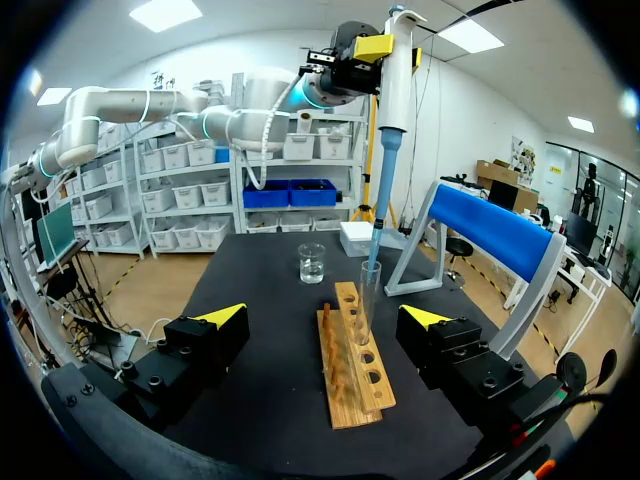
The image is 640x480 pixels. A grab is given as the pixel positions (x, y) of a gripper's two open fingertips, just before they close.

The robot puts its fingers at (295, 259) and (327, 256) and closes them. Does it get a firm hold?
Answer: Yes

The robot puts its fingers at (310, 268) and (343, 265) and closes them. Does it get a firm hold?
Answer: No

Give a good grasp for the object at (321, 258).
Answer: [[294, 259], [329, 259]]

